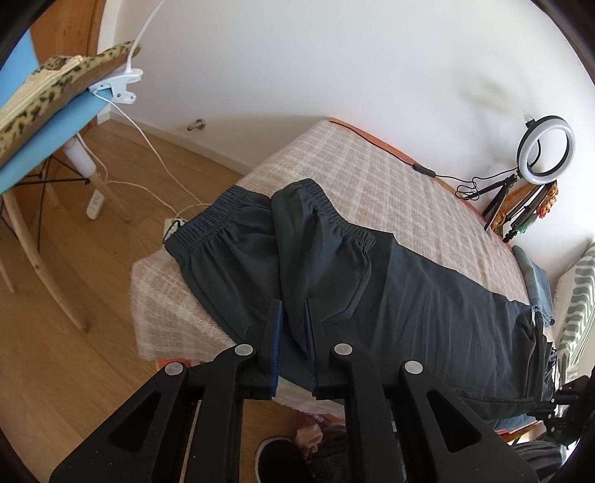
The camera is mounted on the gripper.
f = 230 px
The camera sees the checked blanket at (391, 178) at a depth of 0.397 meters.
Along the camera's viewing axis, the dark pants at (372, 282) are 0.208 meters out.
The surface at (171, 122) is at a depth of 0.778 meters.
The distance from the camera to the surface at (248, 378) comes out to 0.061 meters.
The distance between the lens and the surface at (287, 68) is 0.526 meters.
